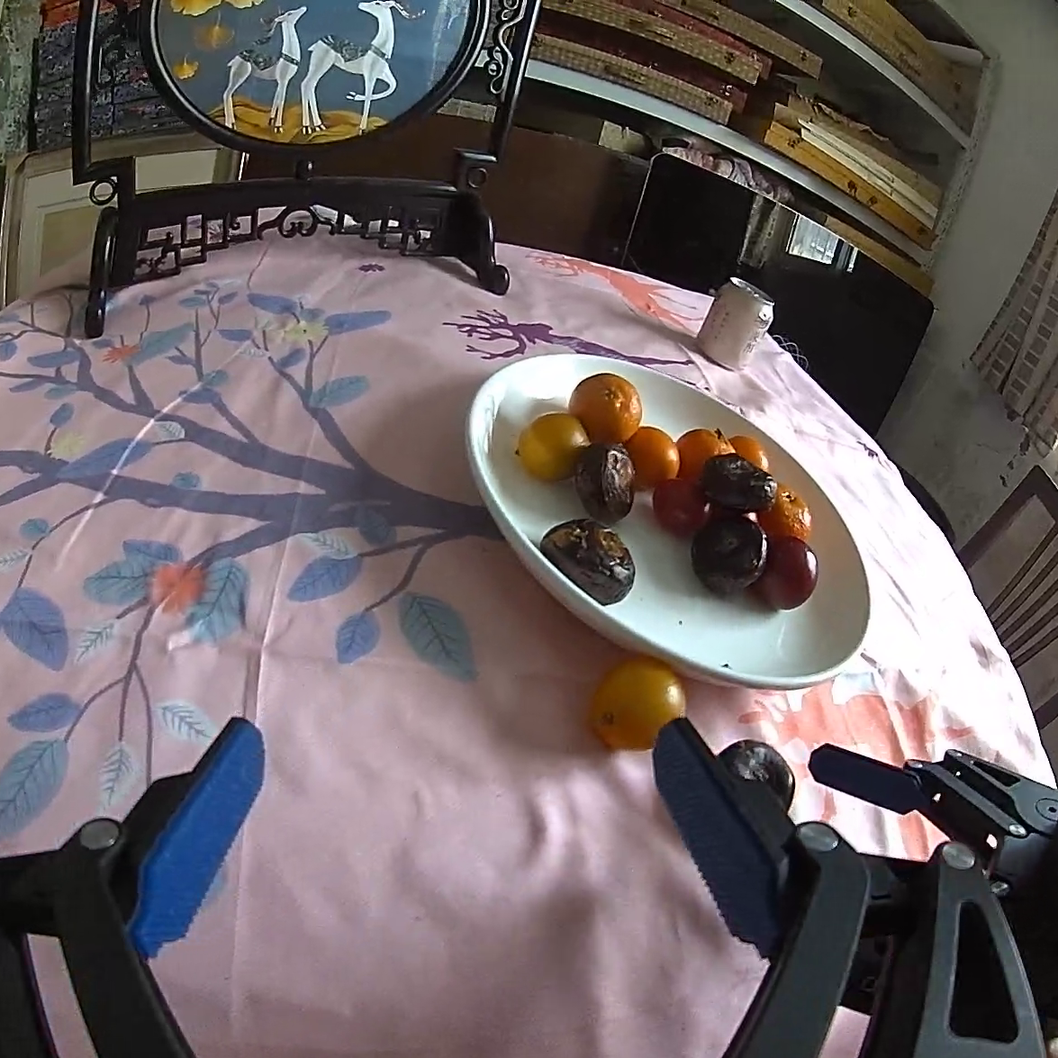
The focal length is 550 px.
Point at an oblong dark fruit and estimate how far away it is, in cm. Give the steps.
Position in the image: (593, 558)
Opposite edges: (560, 524), (628, 592)
Size in pixels = sqrt((628 - 560)^2 + (592 - 524)^2) = 96 px
True size: about 4.2 cm
Depth = focal length * true size / size in pixels = 550 * 4.2 / 96 = 24.1 cm
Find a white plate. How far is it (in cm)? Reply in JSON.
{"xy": [728, 639], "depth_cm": 24.6}
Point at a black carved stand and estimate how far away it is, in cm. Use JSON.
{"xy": [149, 233], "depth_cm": 36.0}
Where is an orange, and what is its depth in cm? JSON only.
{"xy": [603, 400], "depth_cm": 27.4}
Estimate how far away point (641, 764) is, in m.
0.202
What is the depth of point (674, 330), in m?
0.540
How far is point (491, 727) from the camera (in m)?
0.202
